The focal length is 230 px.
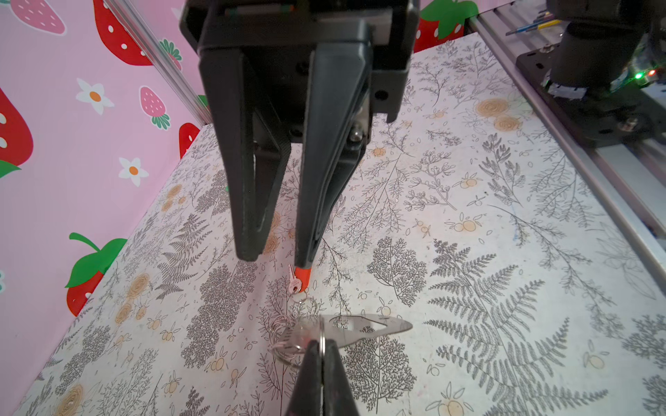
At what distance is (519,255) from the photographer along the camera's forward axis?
0.706 feet

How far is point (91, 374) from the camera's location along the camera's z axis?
31.1 cm

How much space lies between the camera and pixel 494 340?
18.7cm

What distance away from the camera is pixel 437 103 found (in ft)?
1.236

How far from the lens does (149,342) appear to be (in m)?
0.307

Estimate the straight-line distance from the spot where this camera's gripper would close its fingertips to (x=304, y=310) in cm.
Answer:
17.0

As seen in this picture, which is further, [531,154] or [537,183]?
[531,154]

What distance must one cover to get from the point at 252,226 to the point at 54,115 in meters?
0.593

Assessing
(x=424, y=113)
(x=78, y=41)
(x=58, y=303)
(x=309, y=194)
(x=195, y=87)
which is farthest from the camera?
(x=195, y=87)

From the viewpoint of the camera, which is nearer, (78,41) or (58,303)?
(58,303)

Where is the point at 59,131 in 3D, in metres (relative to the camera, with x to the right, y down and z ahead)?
(-0.488, -0.151, 0.430)

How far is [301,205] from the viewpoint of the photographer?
0.093m

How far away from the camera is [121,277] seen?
410 mm

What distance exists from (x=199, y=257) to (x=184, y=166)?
1.053 ft

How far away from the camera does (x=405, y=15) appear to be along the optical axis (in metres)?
0.087

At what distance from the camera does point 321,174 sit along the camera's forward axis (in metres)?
0.090

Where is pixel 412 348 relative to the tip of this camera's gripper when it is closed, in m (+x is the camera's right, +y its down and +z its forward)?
(0.079, 0.055, 0.109)

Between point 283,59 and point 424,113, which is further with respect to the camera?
point 424,113

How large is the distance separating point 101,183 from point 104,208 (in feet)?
0.159

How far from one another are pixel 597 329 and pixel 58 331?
0.700m

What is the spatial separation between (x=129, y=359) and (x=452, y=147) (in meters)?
0.501

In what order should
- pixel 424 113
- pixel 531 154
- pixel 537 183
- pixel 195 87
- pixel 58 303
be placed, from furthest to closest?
1. pixel 195 87
2. pixel 58 303
3. pixel 424 113
4. pixel 531 154
5. pixel 537 183

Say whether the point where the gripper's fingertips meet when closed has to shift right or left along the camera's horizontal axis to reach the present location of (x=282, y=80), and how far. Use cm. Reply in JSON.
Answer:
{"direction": "left", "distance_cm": 1.7}

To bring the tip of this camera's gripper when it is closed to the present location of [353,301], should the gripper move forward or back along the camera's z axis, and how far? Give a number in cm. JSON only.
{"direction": "forward", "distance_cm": 15.0}

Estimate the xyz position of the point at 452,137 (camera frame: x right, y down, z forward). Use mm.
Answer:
(181, -106, 325)

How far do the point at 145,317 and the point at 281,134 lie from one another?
356 mm

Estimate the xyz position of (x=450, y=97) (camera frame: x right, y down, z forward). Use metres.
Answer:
(0.205, -0.183, 0.376)
